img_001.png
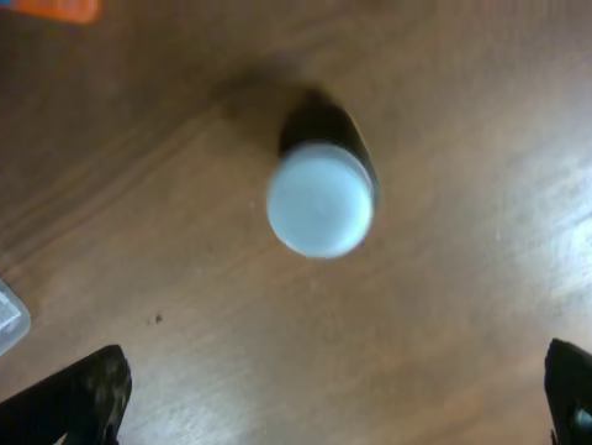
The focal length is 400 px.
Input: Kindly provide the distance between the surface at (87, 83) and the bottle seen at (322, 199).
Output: Somewhere around 178 millimeters.
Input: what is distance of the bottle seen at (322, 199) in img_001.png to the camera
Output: The camera is 109 millimeters from the bottle seen at (322, 199) in img_001.png.
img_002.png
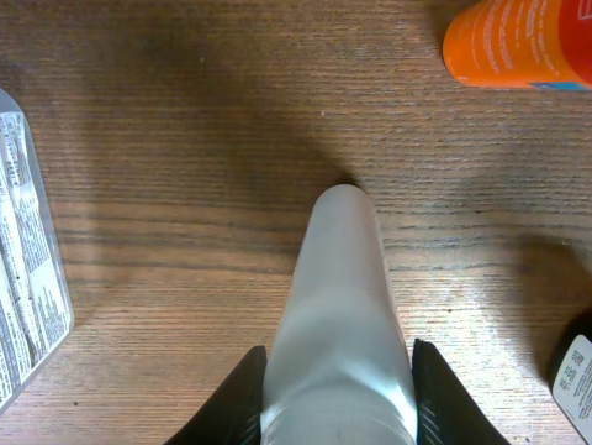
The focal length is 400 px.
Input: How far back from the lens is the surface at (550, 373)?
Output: 182 millimeters, roughly.
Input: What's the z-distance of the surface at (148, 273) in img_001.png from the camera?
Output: I'd say 258 millimeters.
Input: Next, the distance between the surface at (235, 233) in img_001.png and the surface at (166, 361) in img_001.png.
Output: It comes to 112 millimeters.
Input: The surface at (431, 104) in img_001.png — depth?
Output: It's about 201 millimeters away.
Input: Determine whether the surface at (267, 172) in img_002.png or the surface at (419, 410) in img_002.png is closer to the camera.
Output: Going with the surface at (419, 410) in img_002.png.
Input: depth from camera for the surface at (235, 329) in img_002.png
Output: Approximately 184 millimeters.
